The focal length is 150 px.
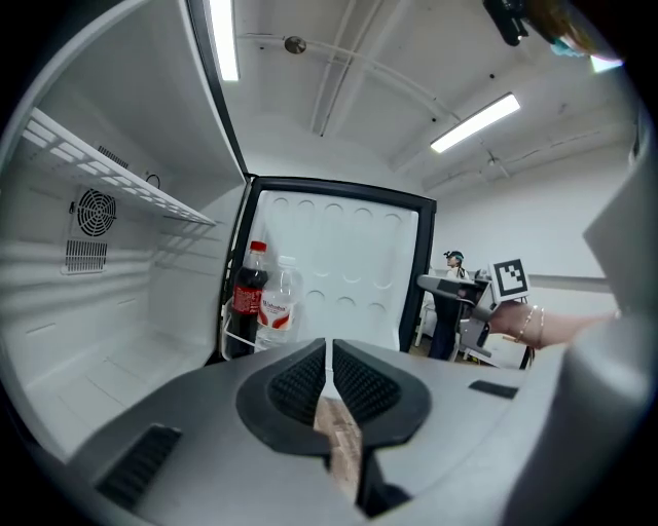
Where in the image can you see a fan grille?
[92,214]

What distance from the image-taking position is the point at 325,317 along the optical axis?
258 millimetres

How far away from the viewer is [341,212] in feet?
0.907

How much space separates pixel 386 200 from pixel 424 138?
308.9 centimetres

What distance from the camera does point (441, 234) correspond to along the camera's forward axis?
10.412 ft

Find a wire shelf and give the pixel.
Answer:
[122, 174]

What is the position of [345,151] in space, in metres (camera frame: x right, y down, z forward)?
(0.316, -2.175, 2.667)

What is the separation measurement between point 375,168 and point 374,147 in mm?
457

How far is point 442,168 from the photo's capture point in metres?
2.576

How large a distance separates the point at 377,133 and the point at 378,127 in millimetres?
125

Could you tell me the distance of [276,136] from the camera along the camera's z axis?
2282 mm

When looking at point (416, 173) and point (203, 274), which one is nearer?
point (203, 274)

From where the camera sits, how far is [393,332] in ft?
0.898

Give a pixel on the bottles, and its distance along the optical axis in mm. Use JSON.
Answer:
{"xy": [249, 293], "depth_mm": 247}

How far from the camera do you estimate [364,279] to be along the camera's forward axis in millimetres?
289

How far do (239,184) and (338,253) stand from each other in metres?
0.288

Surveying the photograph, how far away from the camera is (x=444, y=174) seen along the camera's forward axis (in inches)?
104.91

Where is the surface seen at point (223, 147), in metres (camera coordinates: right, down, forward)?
(-0.175, -0.189, 0.191)

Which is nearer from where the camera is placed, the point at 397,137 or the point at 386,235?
the point at 386,235

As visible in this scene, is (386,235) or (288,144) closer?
(386,235)
